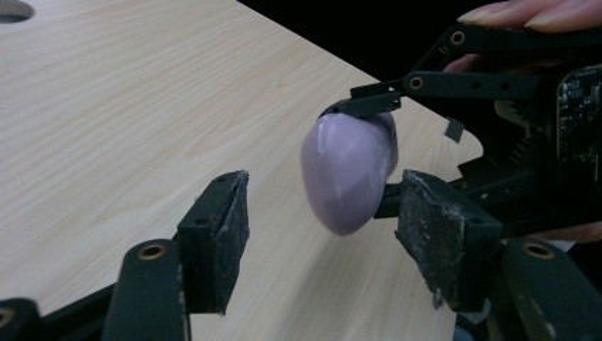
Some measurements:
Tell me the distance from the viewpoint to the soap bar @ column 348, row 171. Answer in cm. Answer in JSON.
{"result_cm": 12.5}
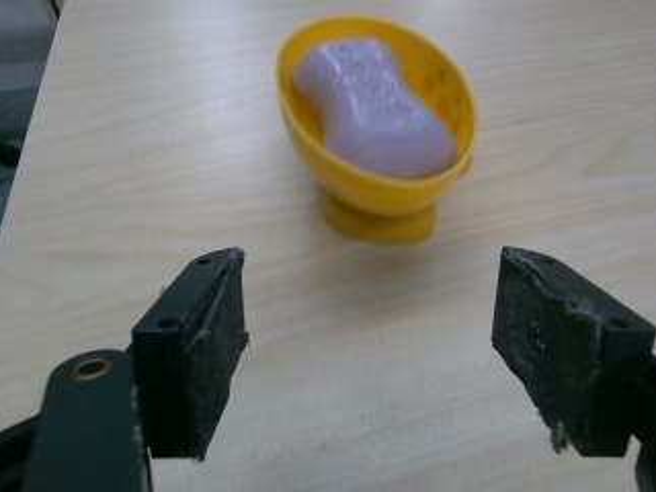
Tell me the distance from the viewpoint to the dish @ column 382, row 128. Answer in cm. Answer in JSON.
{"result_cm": 16.4}
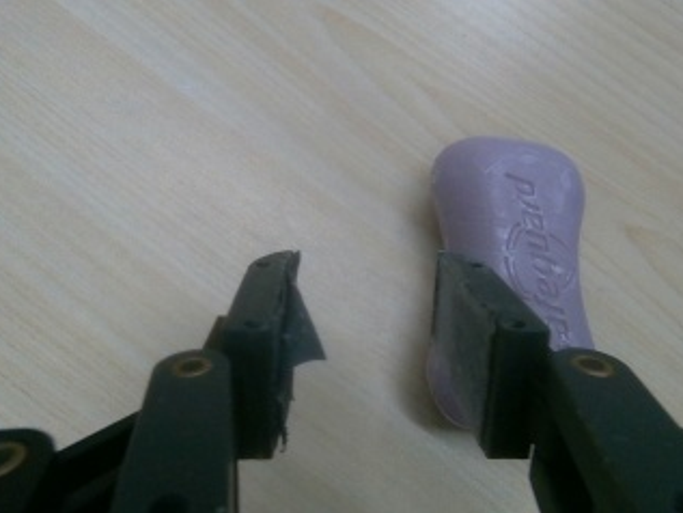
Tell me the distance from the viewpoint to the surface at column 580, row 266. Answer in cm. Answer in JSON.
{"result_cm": 18.2}
